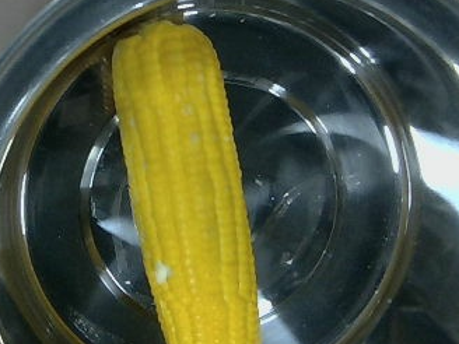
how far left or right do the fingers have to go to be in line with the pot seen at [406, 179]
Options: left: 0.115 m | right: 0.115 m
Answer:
right: 0.115 m
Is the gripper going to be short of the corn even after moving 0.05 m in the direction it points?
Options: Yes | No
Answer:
Yes
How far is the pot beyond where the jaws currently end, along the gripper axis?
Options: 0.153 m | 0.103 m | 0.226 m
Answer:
0.153 m
